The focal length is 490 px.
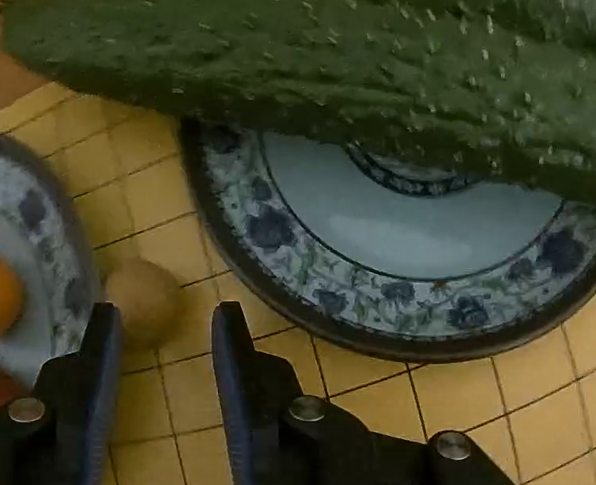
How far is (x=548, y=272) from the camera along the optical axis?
123mm

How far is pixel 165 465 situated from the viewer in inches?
5.37

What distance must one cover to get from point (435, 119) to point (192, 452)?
113 mm

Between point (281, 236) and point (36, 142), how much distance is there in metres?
0.11

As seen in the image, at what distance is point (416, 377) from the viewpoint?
132 mm

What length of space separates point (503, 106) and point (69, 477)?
108 millimetres

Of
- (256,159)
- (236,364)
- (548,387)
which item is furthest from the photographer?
(256,159)

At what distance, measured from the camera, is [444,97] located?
0.323 ft

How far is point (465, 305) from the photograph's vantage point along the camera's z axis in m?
0.13

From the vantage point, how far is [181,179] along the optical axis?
159mm

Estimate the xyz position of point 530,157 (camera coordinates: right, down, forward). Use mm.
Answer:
(53, -17, 98)

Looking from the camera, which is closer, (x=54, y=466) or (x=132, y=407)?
(x=54, y=466)

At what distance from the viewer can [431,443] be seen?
79 millimetres

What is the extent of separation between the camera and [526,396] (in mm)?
125

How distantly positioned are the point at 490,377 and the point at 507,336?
0.062 feet

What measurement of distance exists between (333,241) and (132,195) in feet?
0.24

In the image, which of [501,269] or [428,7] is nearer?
[428,7]

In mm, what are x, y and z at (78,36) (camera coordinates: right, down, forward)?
(-60, -58, 118)

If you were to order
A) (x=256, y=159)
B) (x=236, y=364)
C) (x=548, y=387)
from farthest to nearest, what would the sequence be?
(x=256, y=159) > (x=548, y=387) > (x=236, y=364)

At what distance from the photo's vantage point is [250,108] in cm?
11.5

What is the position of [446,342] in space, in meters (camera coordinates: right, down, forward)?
(0.039, 0.026, 0.120)

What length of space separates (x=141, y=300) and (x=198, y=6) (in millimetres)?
82

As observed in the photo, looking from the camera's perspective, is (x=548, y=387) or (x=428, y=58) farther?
(x=548, y=387)
